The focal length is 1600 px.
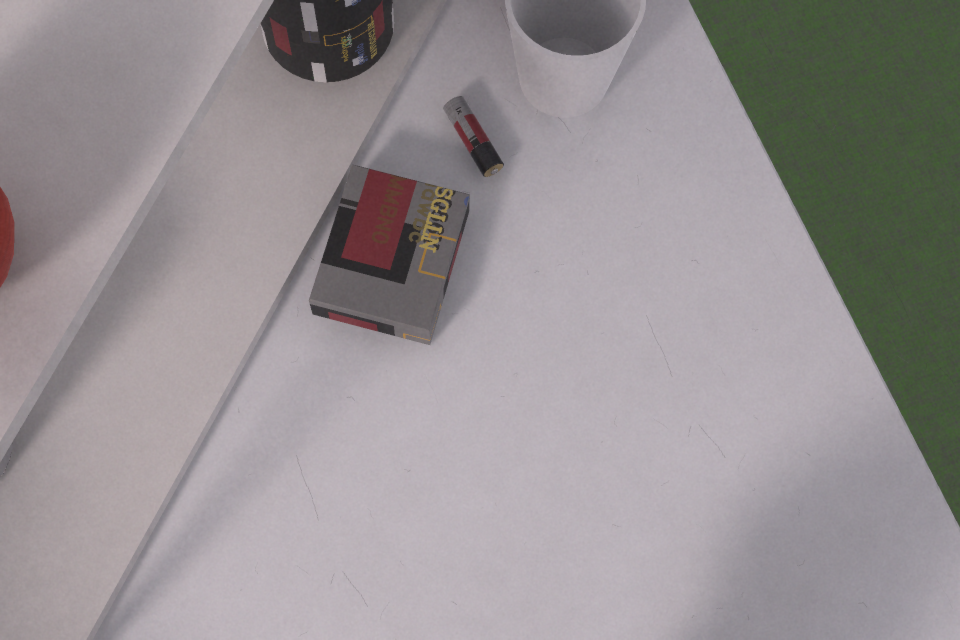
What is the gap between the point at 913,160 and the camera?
1807 millimetres

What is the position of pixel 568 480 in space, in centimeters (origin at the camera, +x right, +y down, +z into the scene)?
(5.0, 9.0, 89.9)

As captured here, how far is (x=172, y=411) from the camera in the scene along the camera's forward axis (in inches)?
35.25

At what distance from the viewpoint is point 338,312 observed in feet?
2.980

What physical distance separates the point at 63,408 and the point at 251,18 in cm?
31.3

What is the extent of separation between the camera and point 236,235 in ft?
3.045

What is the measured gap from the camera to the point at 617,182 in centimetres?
95.5

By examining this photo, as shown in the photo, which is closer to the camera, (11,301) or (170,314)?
(11,301)

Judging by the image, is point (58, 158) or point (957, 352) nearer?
point (58, 158)

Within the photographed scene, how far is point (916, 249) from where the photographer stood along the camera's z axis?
177.4cm

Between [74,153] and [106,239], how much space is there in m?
0.041

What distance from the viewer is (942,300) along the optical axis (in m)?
1.756

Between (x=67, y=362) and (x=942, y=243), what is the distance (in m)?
1.154

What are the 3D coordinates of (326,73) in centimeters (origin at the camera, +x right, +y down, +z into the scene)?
(-9.0, -14.5, 94.2)

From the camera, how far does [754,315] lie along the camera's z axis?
0.931 metres

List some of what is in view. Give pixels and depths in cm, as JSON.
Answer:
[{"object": "box", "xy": [390, 254], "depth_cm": 91.0}]

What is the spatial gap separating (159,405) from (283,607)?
0.133m

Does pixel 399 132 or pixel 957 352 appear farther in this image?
pixel 957 352
